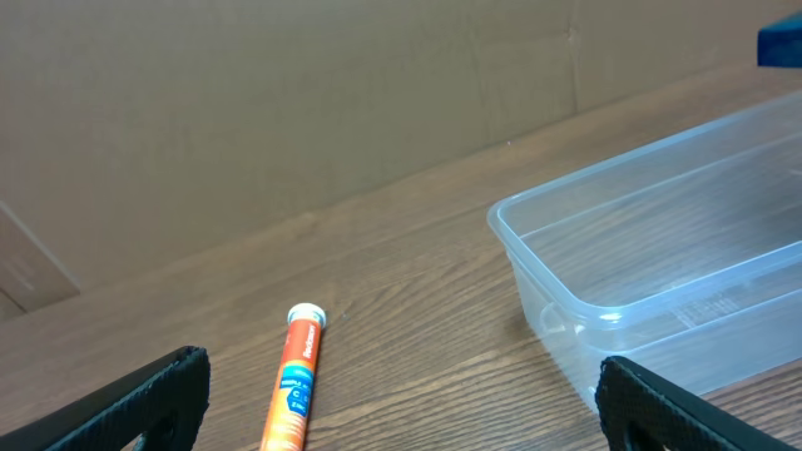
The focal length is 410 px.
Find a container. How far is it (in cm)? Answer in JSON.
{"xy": [653, 244], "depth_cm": 34.8}
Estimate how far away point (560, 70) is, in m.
0.602
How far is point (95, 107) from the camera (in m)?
0.505
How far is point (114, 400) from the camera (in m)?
0.066
